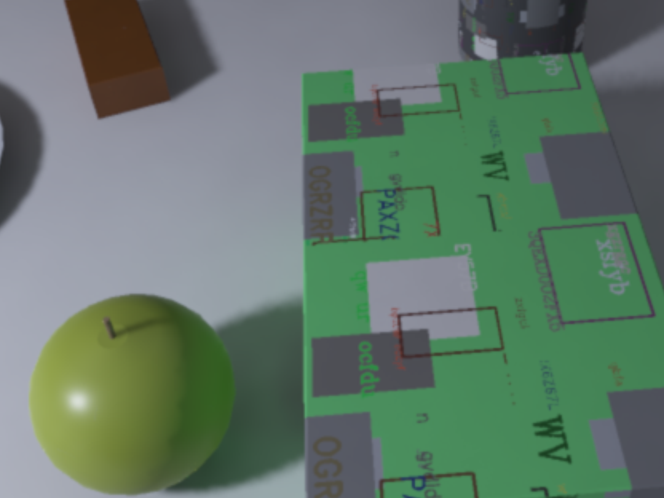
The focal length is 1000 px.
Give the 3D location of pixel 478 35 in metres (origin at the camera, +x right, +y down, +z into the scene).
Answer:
(0.082, -0.120, 0.555)

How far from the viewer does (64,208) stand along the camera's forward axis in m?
0.534

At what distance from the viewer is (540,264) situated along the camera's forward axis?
0.363 m

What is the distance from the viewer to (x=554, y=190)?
38.7 cm

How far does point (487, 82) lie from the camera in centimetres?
43.7

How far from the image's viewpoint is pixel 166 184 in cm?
54.0

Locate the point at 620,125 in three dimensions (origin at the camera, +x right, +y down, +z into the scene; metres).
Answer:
(0.159, -0.068, 0.543)

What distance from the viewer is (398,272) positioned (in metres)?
0.366

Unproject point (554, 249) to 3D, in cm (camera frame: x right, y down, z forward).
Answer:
(8.2, 0.0, 36.7)

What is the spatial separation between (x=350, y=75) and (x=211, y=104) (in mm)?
157

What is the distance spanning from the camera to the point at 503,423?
0.319 meters

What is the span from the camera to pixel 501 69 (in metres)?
0.442

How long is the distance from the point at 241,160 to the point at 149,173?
0.050m

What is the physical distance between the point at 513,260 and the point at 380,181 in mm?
66

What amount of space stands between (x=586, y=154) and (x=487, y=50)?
174 mm

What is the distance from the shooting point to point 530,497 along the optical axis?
30.1 cm
